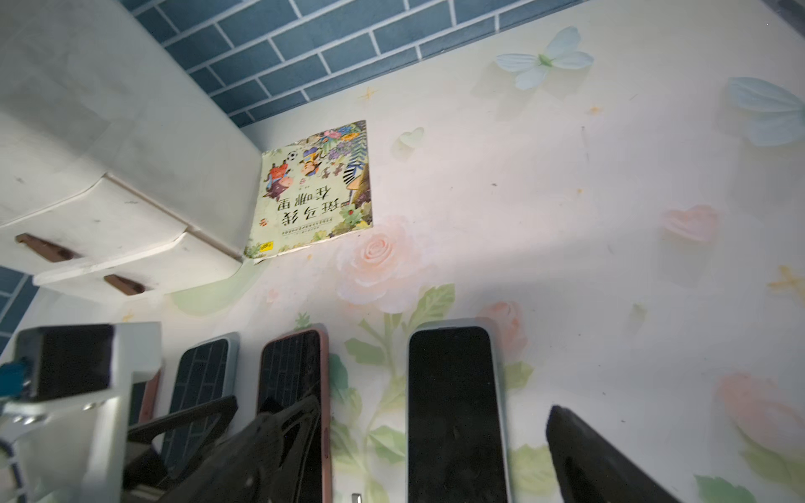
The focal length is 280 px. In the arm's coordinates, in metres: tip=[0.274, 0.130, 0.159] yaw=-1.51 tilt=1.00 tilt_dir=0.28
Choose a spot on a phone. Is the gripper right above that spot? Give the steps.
Phone: at (457, 446)
Going straight down, the gripper lands at: (467, 425)
Gap right in the image ≈ -0.009 m
Gap up in the image ≈ -0.013 m
Image right, in the arm's axes = (cos(yaw), sin(yaw)) = (cos(-1.51), sin(-1.51)) = (0.061, -0.998)
Image up, in the arm's axes = (-sin(yaw), cos(yaw)) = (0.998, 0.061)
Move = gap right × image right + gap up × image up = -0.009 × (0.061, -0.998) + (-0.013) × (0.998, 0.061) = (-0.014, 0.008) m
Goal = tip + move = (0.274, 0.130) + (-0.014, 0.008) = (0.260, 0.138) m
Distance to move = √((-0.014)² + 0.008²) = 0.016 m
Lined up (within 0.02 m)? 0.016 < 0.02, so yes
